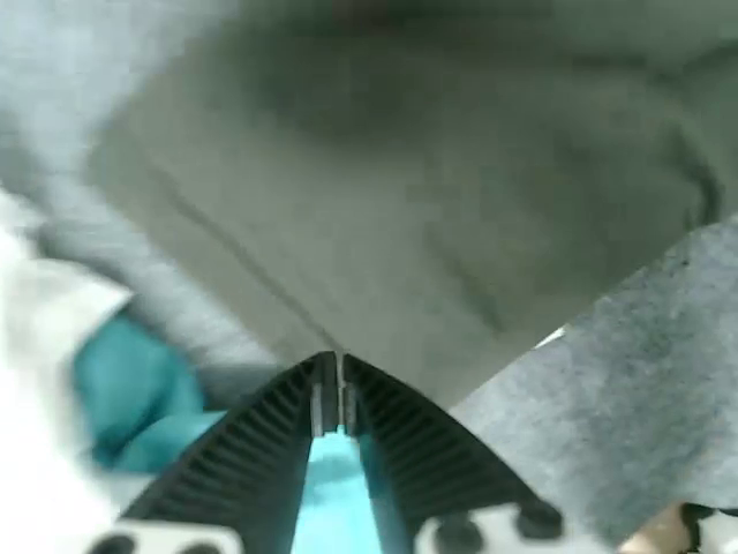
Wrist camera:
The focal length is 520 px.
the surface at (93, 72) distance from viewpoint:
184 millimetres
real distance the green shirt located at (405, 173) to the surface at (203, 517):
136 millimetres
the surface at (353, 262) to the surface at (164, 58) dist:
97 millimetres
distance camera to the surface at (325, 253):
198 millimetres
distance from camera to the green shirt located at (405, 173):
188 millimetres
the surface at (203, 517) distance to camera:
81 millimetres
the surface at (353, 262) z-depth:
198 millimetres
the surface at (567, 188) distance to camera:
186 millimetres
